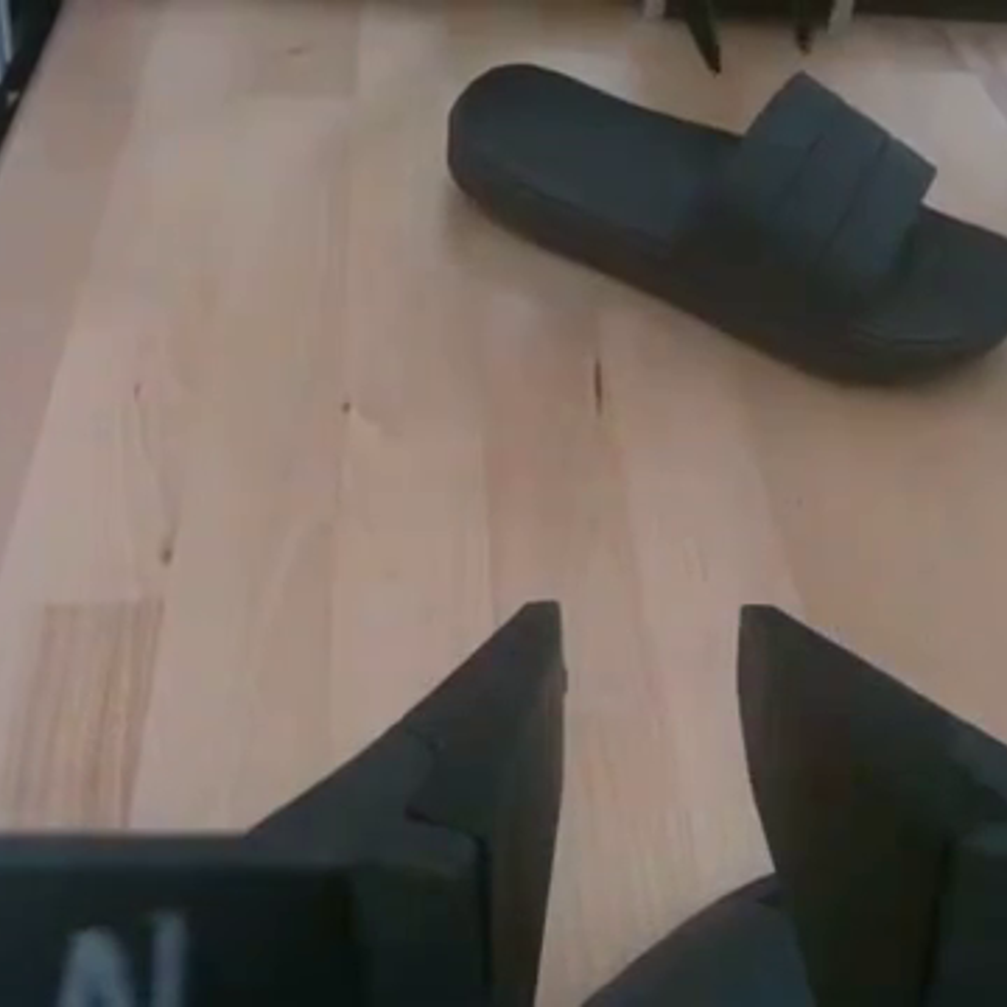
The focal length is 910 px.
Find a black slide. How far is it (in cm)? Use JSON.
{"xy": [770, 225], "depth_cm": 31.8}
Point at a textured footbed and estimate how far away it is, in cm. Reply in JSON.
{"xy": [591, 169], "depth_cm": 35.6}
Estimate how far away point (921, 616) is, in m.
0.288
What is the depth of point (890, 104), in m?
0.466
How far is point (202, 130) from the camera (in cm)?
39.7
